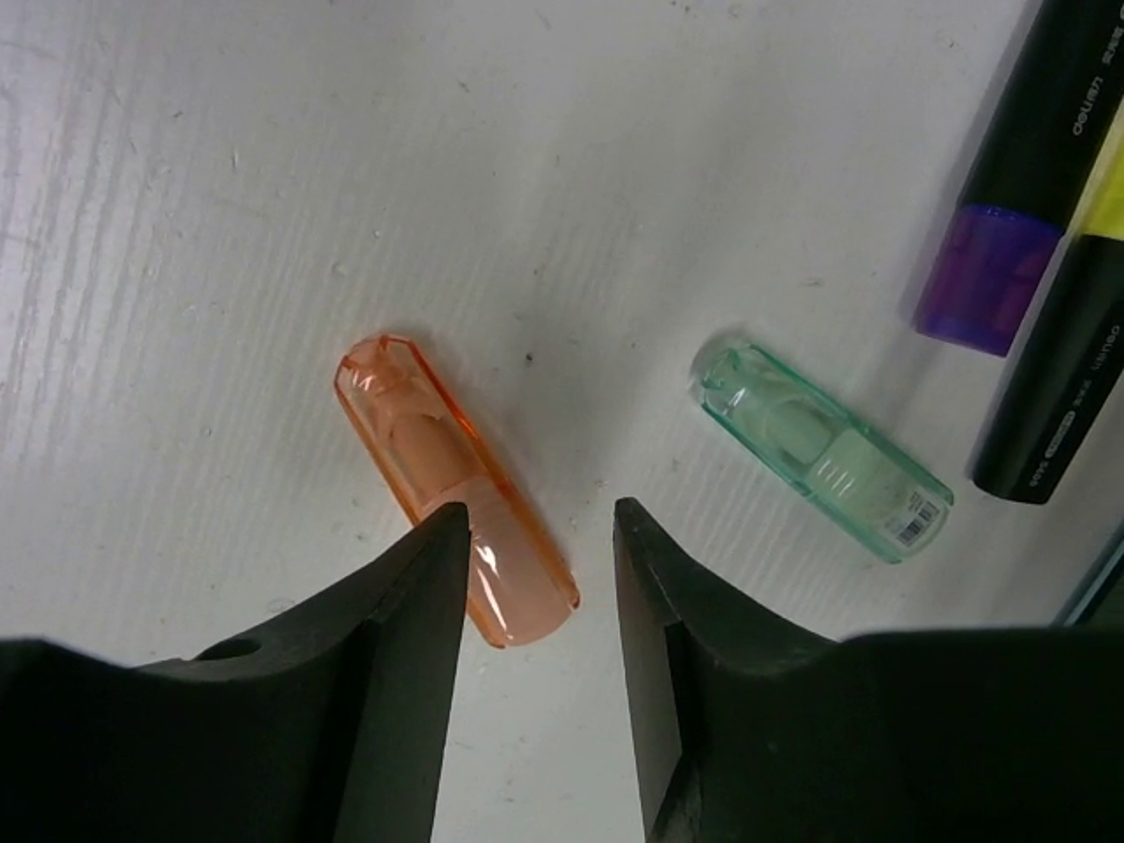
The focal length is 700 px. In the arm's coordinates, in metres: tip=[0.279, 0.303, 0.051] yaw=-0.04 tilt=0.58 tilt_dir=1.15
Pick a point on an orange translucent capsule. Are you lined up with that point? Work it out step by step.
Orange translucent capsule: at (453, 487)
Spot straight below the gripper: (521, 472)
Offset right in the image ~ -0.018 m
Offset up in the image ~ 0.003 m
Image right, in the arm's axes = (cos(yaw), sin(yaw)) = (cos(-0.04), sin(-0.04)) = (0.999, -0.040)
Image up, in the arm's axes = (-sin(yaw), cos(yaw)) = (0.040, 0.999)
Move = offset right * image right + offset up * image up = -0.018 * (0.999, -0.040) + 0.003 * (0.040, 0.999) = (-0.018, 0.004) m
Target = tip + move = (0.279, 0.303) + (-0.018, 0.004) = (0.261, 0.307) m
Length of the move = sqrt((-0.018)**2 + 0.004**2) = 0.018 m
Lined up (within 0.02 m)? 0.018 < 0.02, so yes
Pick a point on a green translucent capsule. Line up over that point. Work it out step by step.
Green translucent capsule: at (822, 450)
Spot straight below the gripper: (521, 472)
Offset right in the image ~ 0.074 m
Offset up in the image ~ 0.004 m
Image right, in the arm's axes = (cos(yaw), sin(yaw)) = (cos(-0.04), sin(-0.04)) = (0.999, -0.040)
Image up, in the arm's axes = (-sin(yaw), cos(yaw)) = (0.040, 0.999)
Move = offset right * image right + offset up * image up = 0.074 * (0.999, -0.040) + 0.004 * (0.040, 0.999) = (0.074, 0.001) m
Target = tip + move = (0.279, 0.303) + (0.074, 0.001) = (0.353, 0.304) m
Length of the move = sqrt(0.074**2 + 0.001**2) = 0.074 m
Lined up before moving (within 0.02 m)? 0.074 >= 0.02, so no
